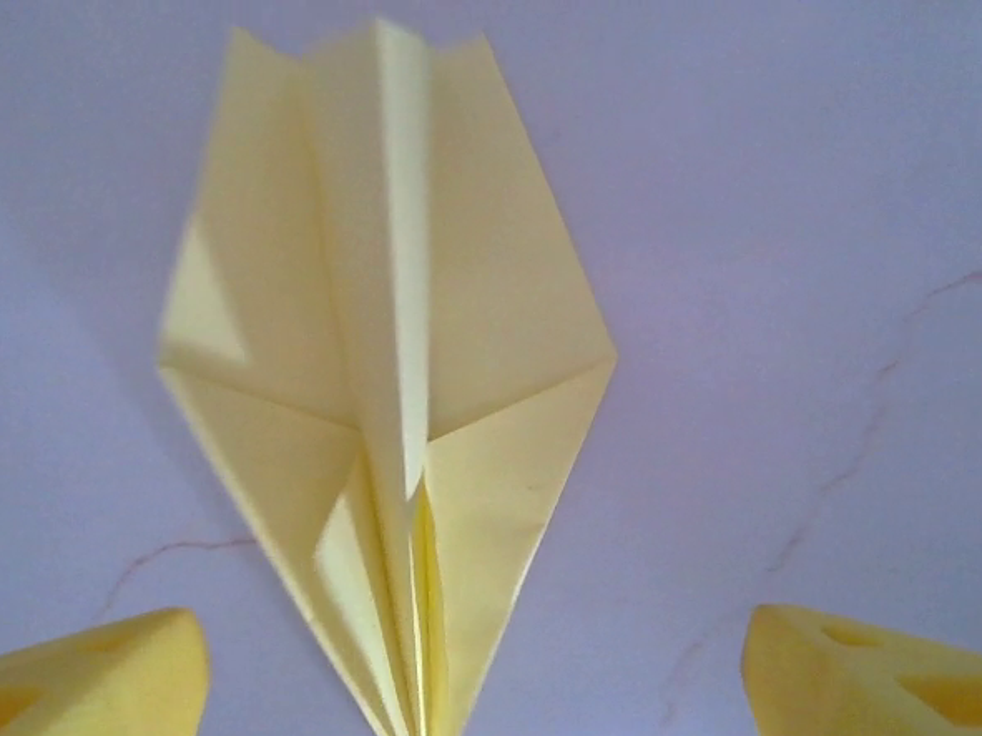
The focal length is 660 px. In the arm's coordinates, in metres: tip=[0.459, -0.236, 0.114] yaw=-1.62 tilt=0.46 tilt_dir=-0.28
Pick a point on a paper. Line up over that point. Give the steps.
Paper: at (386, 353)
Going straight down, the gripper lands at: (438, 527)
Offset right in the picture ≈ -0.013 m
Offset up in the picture ≈ 0.047 m
Picture right, in the arm's axes = (cos(yaw), sin(yaw)) = (cos(-1.62), sin(-1.62)) = (-0.049, -0.999)
Picture up, in the arm's axes = (-sin(yaw), cos(yaw)) = (0.999, -0.049)
Move = offset right × picture right + offset up × picture up = -0.013 × (-0.049, -0.999) + 0.047 × (0.999, -0.049) = (0.048, 0.011) m
Goal = tip + move = (0.459, -0.236) + (0.048, 0.011) = (0.507, -0.225) m
Length of the move = √(0.048² + 0.011²) = 0.049 m
Already lined up (within 0.02 m)? 0.049 ≥ 0.02, so no
